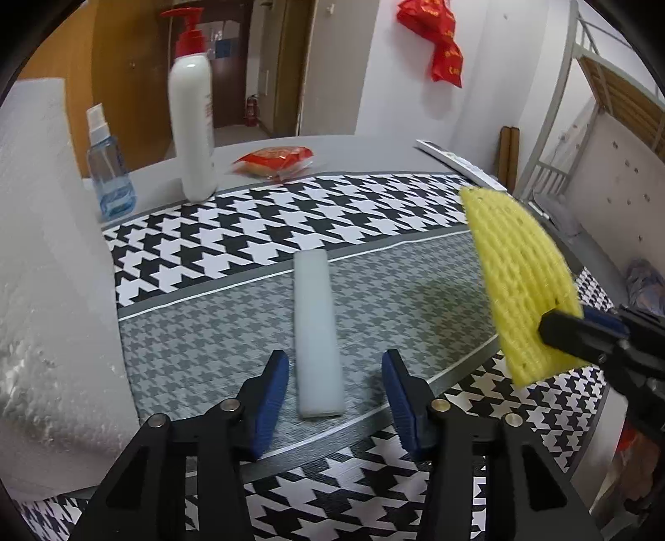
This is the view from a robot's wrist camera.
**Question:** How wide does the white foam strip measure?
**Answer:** 0.023 metres.

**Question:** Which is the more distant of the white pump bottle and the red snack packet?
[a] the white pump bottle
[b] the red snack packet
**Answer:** b

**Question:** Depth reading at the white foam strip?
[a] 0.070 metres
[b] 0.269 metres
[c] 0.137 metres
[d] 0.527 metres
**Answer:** c

